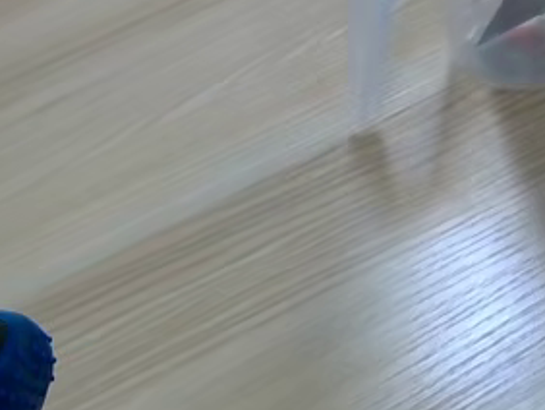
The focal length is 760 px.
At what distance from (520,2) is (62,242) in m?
0.238

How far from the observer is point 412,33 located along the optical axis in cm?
42.7

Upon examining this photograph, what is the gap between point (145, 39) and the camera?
1.591 ft

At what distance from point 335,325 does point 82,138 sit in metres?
0.200

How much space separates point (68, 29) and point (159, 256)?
21.9 cm

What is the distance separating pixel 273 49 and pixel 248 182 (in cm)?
10.4

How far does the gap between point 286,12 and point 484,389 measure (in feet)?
0.901

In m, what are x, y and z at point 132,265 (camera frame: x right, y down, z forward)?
(-0.066, 0.029, 0.359)

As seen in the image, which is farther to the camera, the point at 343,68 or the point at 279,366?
the point at 343,68

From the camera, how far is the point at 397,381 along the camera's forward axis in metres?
0.286

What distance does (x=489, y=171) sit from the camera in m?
0.348

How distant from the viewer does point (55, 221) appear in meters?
0.392

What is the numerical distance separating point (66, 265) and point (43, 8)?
240mm

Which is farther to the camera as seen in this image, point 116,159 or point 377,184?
point 116,159

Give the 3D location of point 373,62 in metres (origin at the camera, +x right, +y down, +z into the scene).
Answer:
(0.047, -0.064, 0.360)

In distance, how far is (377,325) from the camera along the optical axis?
0.305 m

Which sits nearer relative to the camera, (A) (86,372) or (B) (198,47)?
(A) (86,372)

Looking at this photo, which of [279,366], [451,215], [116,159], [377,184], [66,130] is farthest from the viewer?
[66,130]

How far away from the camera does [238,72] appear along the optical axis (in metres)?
0.441

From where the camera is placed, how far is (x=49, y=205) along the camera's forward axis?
15.82 inches

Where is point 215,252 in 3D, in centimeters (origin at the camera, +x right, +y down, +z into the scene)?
(-2.6, 2.2, 35.3)

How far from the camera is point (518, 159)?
0.348 metres

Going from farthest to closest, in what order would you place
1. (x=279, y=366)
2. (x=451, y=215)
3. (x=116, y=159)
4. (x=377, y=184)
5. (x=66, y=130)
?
(x=66, y=130) > (x=116, y=159) > (x=377, y=184) > (x=451, y=215) > (x=279, y=366)
